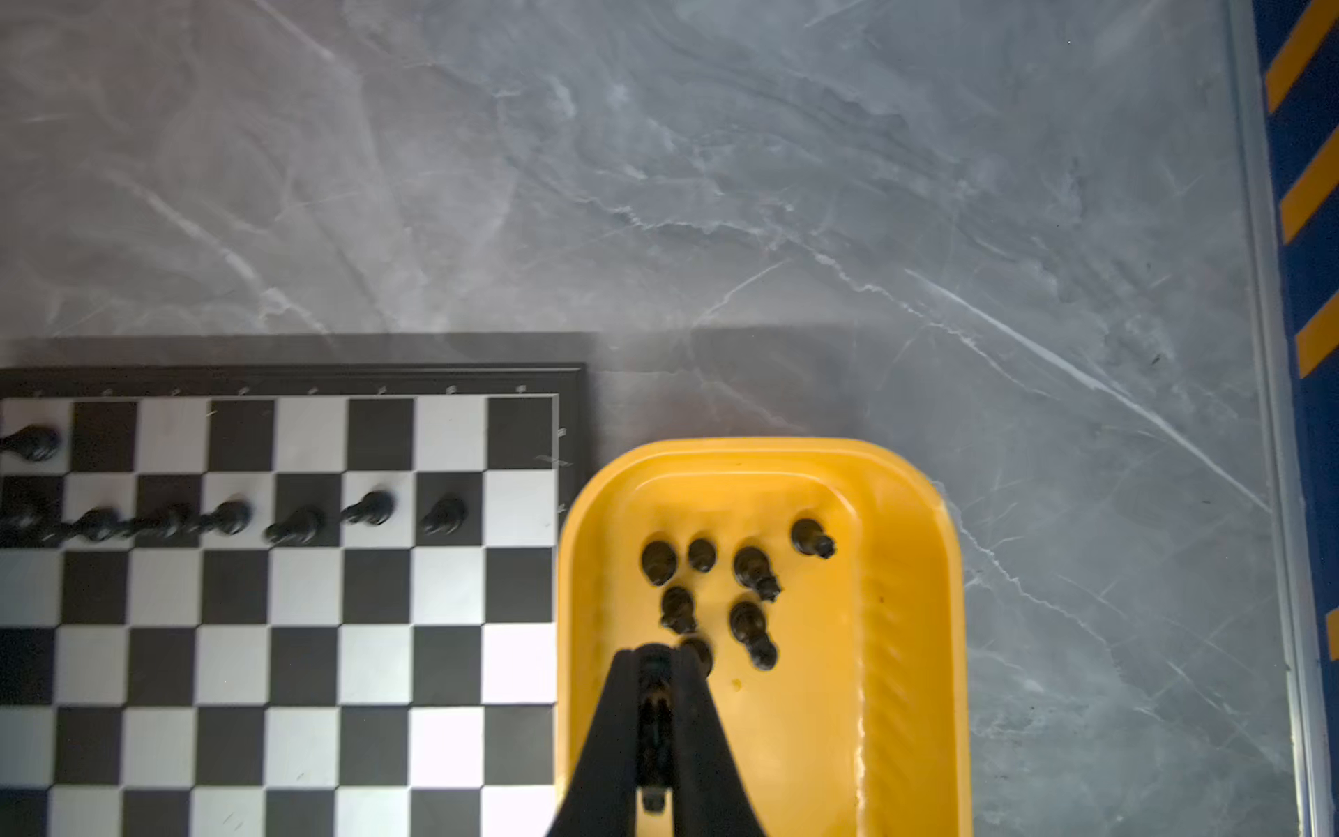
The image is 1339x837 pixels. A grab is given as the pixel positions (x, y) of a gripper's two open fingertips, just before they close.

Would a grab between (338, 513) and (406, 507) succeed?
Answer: Yes

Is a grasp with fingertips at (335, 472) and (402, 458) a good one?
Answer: No

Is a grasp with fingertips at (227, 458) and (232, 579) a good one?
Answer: Yes

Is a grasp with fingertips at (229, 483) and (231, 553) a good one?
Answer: Yes

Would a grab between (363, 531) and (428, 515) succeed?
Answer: No

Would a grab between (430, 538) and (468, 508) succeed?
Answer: Yes

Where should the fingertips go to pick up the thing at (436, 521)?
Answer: [[412, 527], [476, 506]]

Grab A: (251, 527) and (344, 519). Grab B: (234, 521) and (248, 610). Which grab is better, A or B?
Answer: A

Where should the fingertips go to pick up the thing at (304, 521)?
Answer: [[259, 559], [338, 493]]

